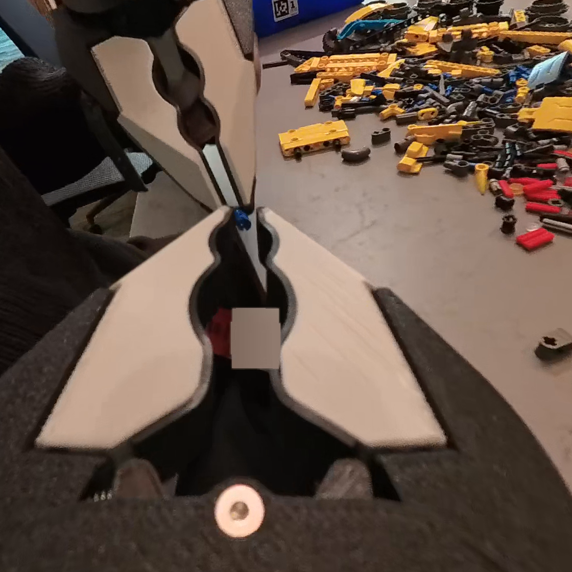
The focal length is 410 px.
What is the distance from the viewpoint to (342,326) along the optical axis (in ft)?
0.290

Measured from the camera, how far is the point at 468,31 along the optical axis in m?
0.382

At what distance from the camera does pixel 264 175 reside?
319 millimetres

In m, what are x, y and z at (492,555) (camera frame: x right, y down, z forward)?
(0.025, 0.033, 0.057)

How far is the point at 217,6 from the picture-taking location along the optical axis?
0.172 meters

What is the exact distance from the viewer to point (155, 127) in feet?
0.526

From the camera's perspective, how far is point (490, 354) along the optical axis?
191mm

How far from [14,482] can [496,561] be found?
2.57 inches

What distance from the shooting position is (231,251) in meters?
0.129

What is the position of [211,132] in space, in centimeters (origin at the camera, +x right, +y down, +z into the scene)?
(-4.7, -9.5, 24.1)

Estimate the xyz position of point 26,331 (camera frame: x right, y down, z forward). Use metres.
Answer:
(-0.137, 0.023, 0.206)

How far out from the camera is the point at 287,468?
17.1 centimetres

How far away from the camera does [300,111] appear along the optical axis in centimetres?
39.0
